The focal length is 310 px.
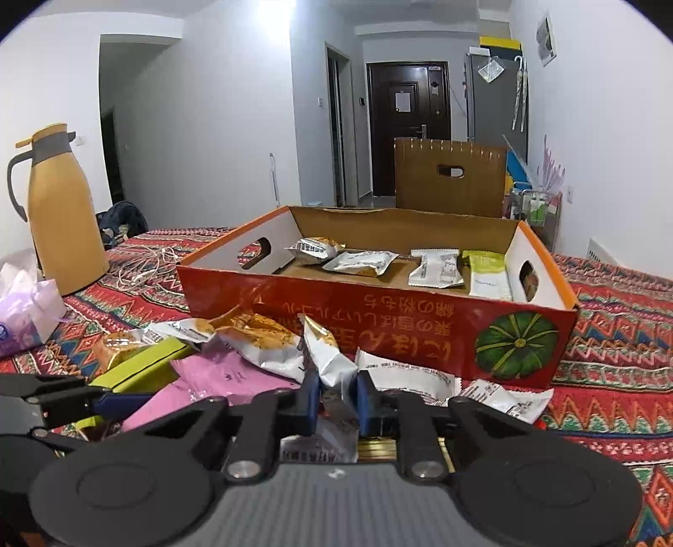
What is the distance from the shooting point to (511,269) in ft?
1.068

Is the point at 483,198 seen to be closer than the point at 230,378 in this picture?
No

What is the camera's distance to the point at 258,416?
0.078 metres

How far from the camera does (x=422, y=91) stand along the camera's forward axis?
355.6cm

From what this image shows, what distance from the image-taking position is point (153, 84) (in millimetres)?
2490

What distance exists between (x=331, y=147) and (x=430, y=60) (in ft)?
7.161

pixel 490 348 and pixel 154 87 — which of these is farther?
pixel 154 87

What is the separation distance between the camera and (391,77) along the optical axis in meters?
3.587

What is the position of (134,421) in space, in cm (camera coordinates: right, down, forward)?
(-12.9, 7.5, 15.7)

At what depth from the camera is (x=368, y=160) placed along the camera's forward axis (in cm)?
429.4

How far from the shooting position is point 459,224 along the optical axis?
1.202 ft

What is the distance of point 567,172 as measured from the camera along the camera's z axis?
1274mm

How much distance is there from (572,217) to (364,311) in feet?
5.390

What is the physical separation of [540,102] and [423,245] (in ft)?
7.543

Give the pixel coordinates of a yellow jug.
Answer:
(63, 219)

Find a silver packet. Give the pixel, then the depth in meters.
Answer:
(330, 362), 0.144 meters

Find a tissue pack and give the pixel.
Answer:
[25, 311]

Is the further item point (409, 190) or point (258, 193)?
point (258, 193)

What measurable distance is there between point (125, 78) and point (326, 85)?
107.02 inches

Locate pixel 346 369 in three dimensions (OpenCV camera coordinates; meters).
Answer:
(0.004, 0.030, 0.142)
